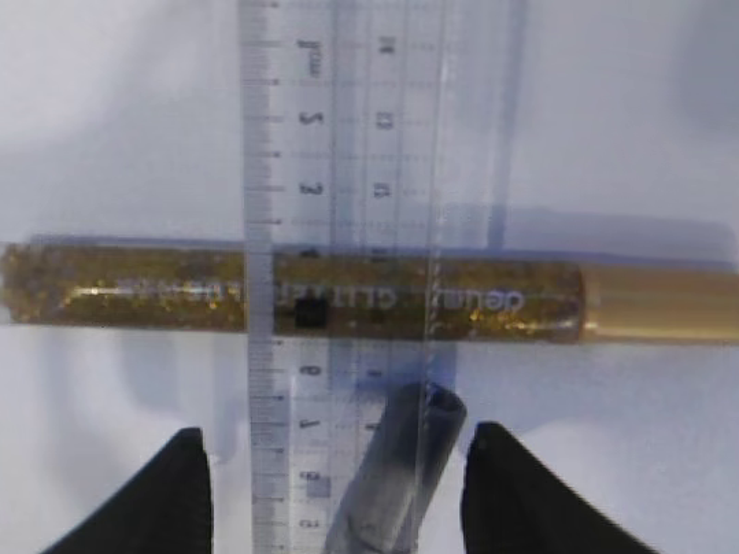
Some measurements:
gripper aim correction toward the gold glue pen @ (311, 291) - 0.00 m left; 0.03 m up
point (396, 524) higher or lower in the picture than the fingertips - Lower
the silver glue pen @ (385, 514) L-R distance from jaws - 0.01 m right
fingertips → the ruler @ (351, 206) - 0.04 m
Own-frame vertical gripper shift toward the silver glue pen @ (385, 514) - Down
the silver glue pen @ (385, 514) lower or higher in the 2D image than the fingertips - Lower
